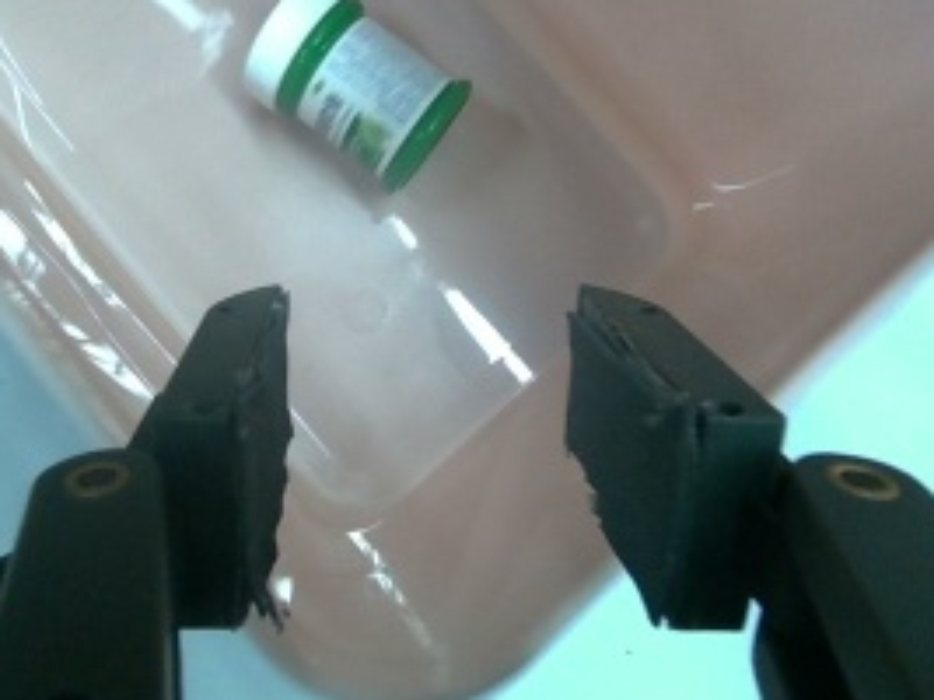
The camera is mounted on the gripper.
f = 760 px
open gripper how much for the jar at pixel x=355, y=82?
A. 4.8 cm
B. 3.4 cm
B
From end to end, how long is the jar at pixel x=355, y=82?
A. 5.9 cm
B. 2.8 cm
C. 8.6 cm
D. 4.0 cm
A
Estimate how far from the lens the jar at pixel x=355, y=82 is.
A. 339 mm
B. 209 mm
B
